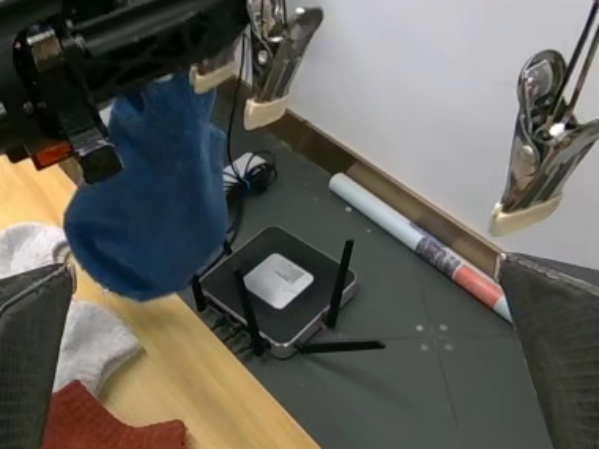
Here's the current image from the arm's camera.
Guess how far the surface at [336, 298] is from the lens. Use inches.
I'd estimate 43.2 in.

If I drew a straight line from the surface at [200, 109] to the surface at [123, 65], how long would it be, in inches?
roughly 2.9 in

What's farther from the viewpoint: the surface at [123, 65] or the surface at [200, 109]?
The surface at [200, 109] lies farther out.

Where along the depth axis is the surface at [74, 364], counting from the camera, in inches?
14.7 in, roughly.

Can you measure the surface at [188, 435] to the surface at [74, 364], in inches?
About 3.4 in.

